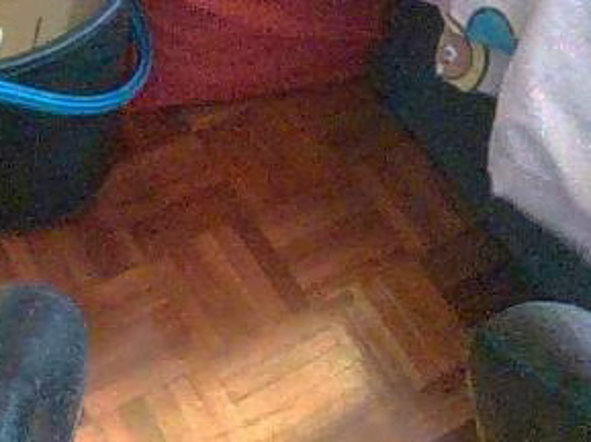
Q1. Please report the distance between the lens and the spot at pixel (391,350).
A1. Around 84.1cm.

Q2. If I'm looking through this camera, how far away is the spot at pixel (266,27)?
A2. Around 89.5cm.

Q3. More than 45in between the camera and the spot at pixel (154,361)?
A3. No.

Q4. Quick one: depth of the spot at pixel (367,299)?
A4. Around 86.9cm.

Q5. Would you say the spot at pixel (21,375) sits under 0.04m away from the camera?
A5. No.

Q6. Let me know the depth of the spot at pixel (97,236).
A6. Around 86.5cm.

